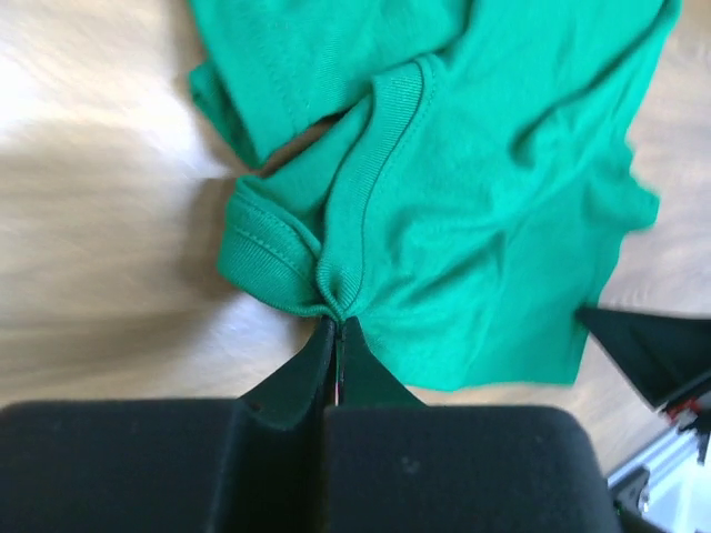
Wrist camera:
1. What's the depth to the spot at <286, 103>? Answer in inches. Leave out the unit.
6.2
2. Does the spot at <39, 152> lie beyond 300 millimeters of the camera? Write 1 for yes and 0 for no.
0
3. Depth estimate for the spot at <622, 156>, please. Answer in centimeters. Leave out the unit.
31.2
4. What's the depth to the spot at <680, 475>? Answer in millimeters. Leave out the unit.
597
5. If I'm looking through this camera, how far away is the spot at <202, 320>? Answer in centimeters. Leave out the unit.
16.1
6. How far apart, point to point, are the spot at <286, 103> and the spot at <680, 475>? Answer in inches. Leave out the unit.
28.8
